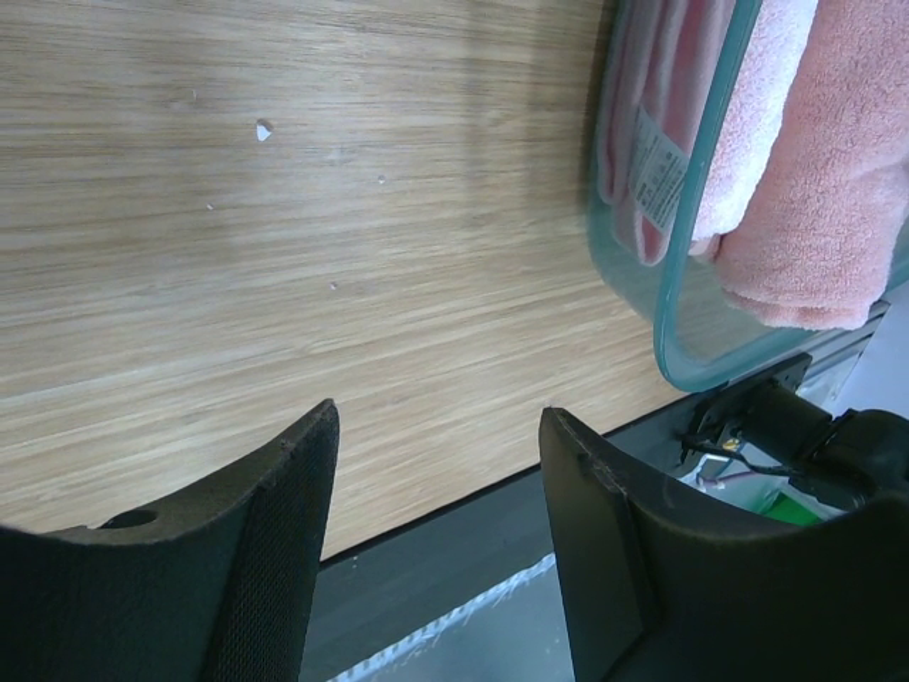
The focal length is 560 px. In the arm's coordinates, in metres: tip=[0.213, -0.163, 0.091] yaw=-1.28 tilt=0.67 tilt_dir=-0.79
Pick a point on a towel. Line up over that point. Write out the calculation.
Towel: at (806, 256)
Where the gripper would land: (316, 291)
Error right in the picture ≈ 0.205 m
Error up in the picture ≈ -0.008 m (as if seen from straight overhead; perspective puts the point's pixel above the landing spot)
Picture right, in the arm's axes = (cos(yaw), sin(yaw)) = (cos(-1.28), sin(-1.28)) = (0.287, -0.958)
Picture up, in the arm's axes = (-sin(yaw), cos(yaw)) = (0.958, 0.287)
Move = error right * picture right + error up * picture up = 0.205 * (0.287, -0.958) + (-0.008) * (0.958, 0.287) = (0.051, -0.199) m
New position = tip + move = (0.213, -0.163) + (0.051, -0.199) = (0.264, -0.362) m
Distance to move = sqrt(0.051^2 + (-0.199)^2) = 0.205 m
Lined up before moving (within 0.02 m)? 0.205 >= 0.02, so no
